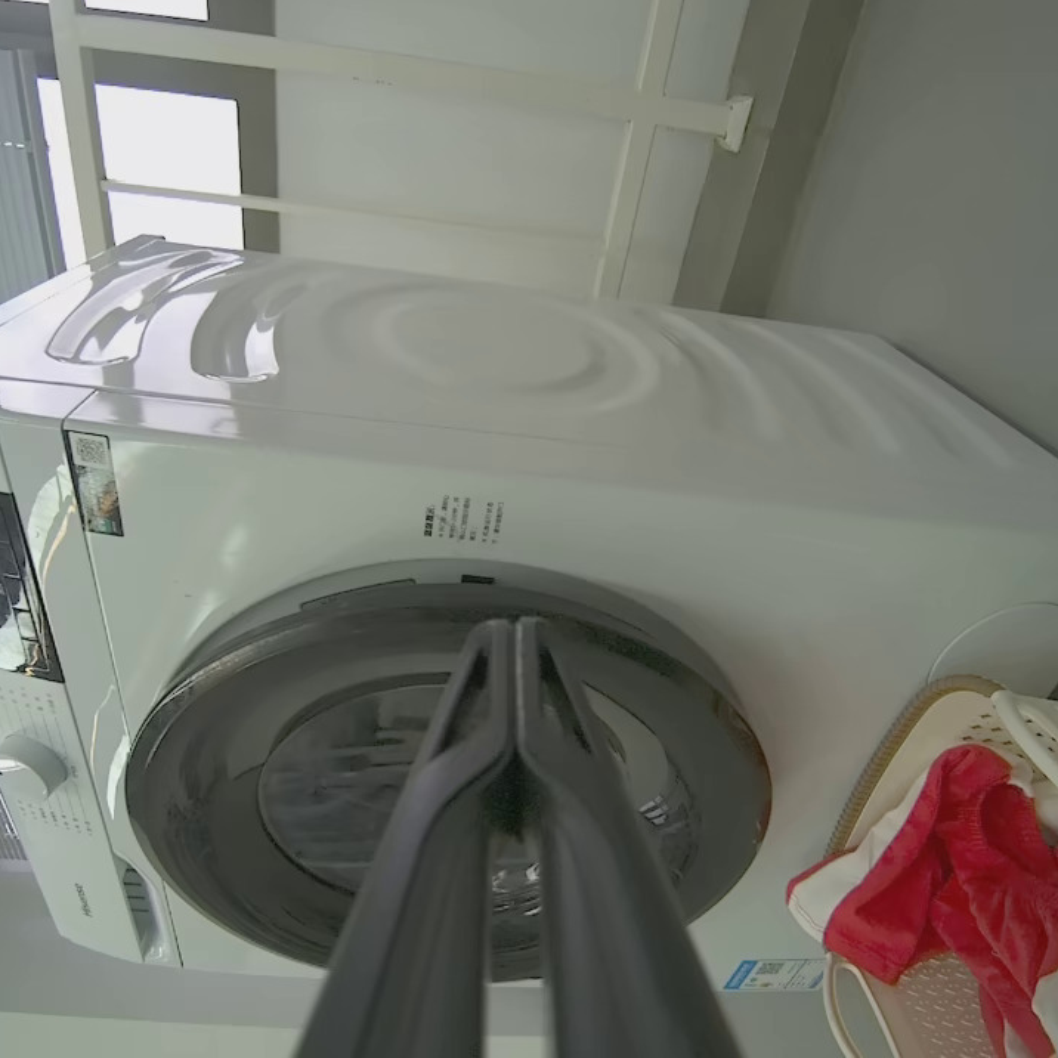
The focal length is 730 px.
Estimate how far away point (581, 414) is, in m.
0.49
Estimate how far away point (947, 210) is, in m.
0.73
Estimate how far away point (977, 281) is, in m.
0.67
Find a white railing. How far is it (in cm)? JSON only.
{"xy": [87, 33], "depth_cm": 96.0}
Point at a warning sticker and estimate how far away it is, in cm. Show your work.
Pixel: (463, 516)
Edge pixels: (424, 514), (503, 524)
Size in pixels = sqrt((503 - 424)**2 + (524 - 514)**2) = 80 px
Physical size ~ 4.7 cm
Distance from the camera = focal length * physical size / size in pixels = 730 * 4.7 / 80 = 42.9 cm
